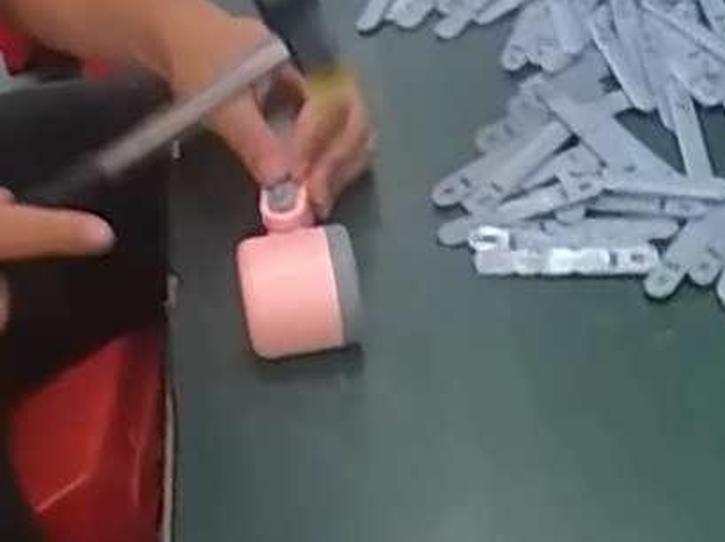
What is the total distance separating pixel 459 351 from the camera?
55.7 cm

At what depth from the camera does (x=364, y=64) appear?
748mm

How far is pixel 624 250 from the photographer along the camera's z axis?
0.598 meters

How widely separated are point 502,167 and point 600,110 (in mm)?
77

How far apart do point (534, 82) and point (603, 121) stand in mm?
53

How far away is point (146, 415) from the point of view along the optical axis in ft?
2.726

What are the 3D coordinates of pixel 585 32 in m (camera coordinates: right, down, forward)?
(0.145, -0.155, 0.737)

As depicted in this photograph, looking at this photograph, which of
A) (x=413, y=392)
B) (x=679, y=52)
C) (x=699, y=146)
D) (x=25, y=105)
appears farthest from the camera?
(x=25, y=105)

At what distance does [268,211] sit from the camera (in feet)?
1.919

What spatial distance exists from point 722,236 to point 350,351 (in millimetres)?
213

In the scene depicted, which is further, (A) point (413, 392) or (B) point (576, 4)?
(B) point (576, 4)

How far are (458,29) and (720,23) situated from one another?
17.3 centimetres

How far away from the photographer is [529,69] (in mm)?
712

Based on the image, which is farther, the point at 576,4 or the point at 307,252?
the point at 576,4

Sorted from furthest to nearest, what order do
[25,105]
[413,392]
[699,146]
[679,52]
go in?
1. [25,105]
2. [679,52]
3. [699,146]
4. [413,392]

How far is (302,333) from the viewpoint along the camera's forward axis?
21.80 inches

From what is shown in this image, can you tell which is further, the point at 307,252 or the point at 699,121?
the point at 699,121

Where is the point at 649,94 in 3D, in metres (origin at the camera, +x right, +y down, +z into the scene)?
(0.175, -0.108, 0.688)

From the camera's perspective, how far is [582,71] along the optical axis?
2.320 ft

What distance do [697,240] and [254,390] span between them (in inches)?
9.79

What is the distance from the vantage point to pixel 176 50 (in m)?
0.658

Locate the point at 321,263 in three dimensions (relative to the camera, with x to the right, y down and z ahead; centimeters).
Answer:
(-2.0, -0.4, 55.5)

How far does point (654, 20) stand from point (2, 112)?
458 mm
